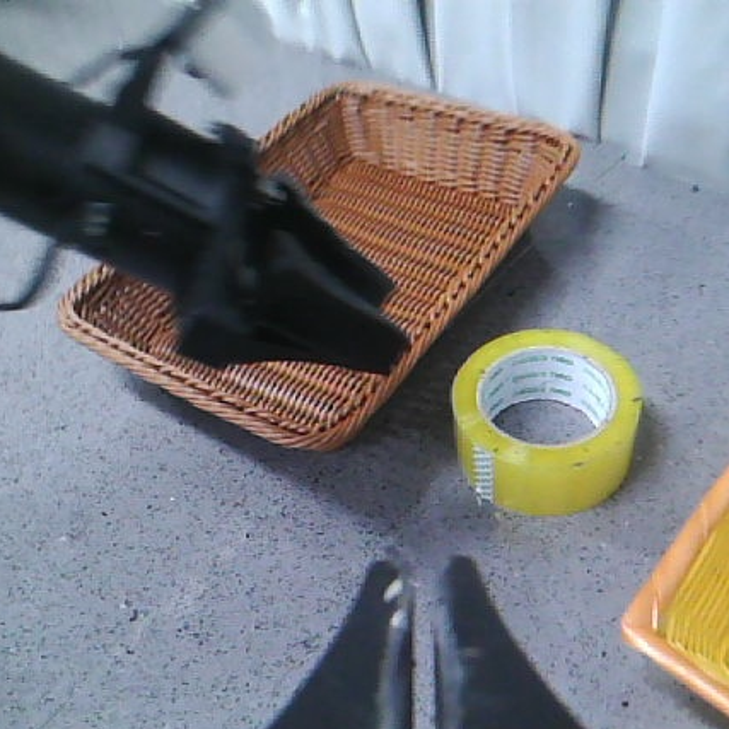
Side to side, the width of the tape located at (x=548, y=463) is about 10.7 cm.
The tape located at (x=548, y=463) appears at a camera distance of 46.6 cm.
